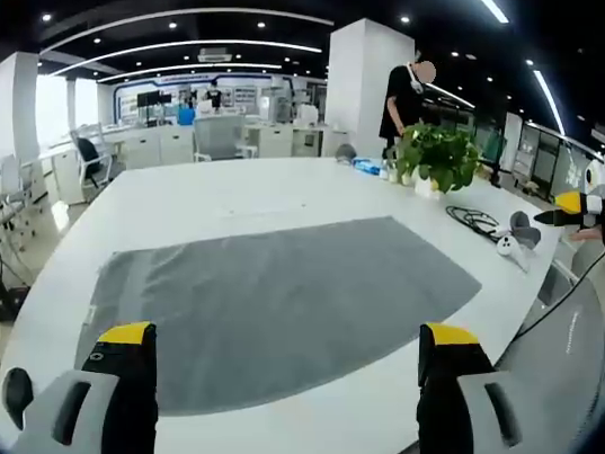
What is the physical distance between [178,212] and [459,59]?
204.10 inches

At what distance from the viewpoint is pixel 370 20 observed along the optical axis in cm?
248.1

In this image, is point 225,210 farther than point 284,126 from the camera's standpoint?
No

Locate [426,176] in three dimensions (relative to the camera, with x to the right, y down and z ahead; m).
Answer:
(0.441, -0.176, 0.754)

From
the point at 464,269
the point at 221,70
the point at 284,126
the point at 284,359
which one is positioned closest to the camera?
the point at 284,359

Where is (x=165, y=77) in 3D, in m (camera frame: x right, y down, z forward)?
(-3.688, -3.992, 4.679)

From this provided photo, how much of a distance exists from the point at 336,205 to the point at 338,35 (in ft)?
13.589

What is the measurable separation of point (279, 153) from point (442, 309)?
2758mm

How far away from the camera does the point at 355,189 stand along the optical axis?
0.839 m

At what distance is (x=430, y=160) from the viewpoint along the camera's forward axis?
0.743 m

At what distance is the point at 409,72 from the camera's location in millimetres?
1462

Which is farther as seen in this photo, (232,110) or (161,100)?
(161,100)

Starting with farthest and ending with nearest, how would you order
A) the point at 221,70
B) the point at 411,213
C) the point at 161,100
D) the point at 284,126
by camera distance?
the point at 221,70 → the point at 161,100 → the point at 284,126 → the point at 411,213

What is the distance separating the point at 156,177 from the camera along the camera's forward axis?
81.9 centimetres

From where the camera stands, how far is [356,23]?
2.662 meters

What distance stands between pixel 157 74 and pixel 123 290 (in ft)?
22.821

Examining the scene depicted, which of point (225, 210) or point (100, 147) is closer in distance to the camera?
point (225, 210)

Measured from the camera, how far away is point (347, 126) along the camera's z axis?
3.416m

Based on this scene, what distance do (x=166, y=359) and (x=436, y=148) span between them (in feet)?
3.000

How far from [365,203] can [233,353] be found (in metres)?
0.595

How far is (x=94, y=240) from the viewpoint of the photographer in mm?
408

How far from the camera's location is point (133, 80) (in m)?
4.350

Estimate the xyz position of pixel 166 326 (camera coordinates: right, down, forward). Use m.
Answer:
(-0.188, 0.140, 0.272)
